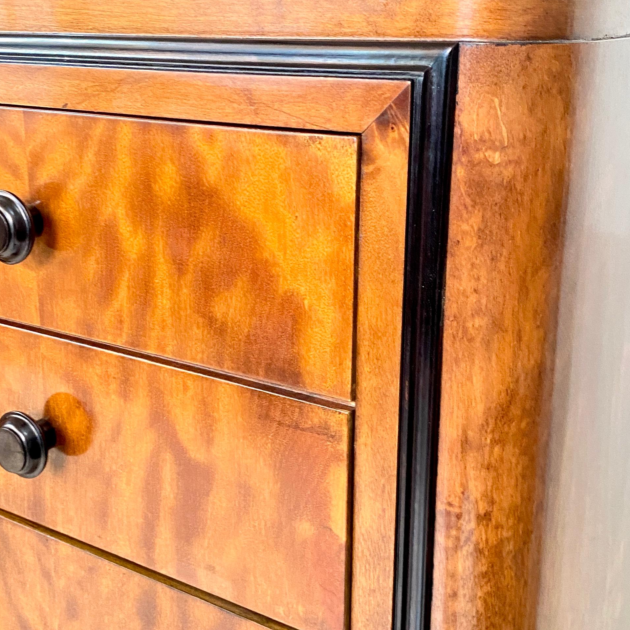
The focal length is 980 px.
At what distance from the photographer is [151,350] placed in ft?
1.70

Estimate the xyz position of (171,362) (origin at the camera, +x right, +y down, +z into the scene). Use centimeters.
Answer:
(-8, 3, 52)

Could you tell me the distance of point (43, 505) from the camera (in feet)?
1.94

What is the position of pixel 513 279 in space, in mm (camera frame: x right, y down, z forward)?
(83, -15, 419)

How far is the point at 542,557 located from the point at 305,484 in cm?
12

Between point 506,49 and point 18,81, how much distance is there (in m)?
0.27

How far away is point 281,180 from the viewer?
448mm

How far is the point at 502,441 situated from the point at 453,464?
24mm

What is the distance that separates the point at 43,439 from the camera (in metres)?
0.57

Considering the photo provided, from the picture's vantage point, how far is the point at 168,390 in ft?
1.70

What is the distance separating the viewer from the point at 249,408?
490 mm

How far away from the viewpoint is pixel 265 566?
51 cm

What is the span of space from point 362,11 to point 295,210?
0.09m

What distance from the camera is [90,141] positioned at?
0.50 metres

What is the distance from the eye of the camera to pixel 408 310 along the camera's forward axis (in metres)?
0.43

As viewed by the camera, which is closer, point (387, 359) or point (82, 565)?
point (387, 359)

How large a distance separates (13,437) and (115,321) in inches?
4.1

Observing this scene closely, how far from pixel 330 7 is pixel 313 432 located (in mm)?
196

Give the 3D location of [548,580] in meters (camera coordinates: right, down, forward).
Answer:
(0.12, 0.13, 0.50)

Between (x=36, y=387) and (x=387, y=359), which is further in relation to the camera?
(x=36, y=387)

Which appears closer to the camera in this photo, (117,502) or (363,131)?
(363,131)
